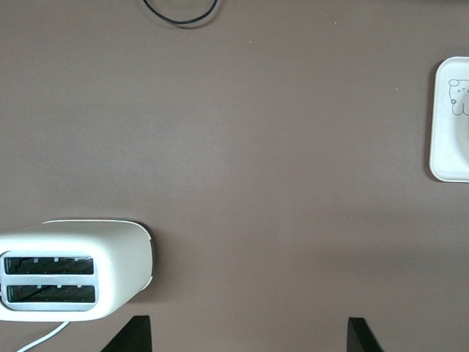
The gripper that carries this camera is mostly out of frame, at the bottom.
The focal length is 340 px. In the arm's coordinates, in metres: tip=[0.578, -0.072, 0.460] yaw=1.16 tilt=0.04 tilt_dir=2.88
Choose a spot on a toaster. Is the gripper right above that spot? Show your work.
Toaster: at (73, 270)
Spot straight below the gripper: (266, 231)
Gap right in the image ≈ -0.290 m
Gap up in the image ≈ -0.040 m
Image right, in the arm's axes = (cos(yaw), sin(yaw)) = (cos(1.16), sin(1.16)) = (0.399, 0.917)
Image up, in the arm's axes = (-sin(yaw), cos(yaw)) = (-0.917, 0.399)
Move = gap right · image right + gap up · image up = -0.290 · (0.399, 0.917) + (-0.040) · (-0.917, 0.399) = (-0.079, -0.282) m
New position = tip + move = (0.578, -0.072) + (-0.079, -0.282) = (0.499, -0.354) m
Length of the move = √((-0.079)² + (-0.282)²) = 0.293 m
Lined up (within 0.02 m)? 0.293 ≥ 0.02, so no
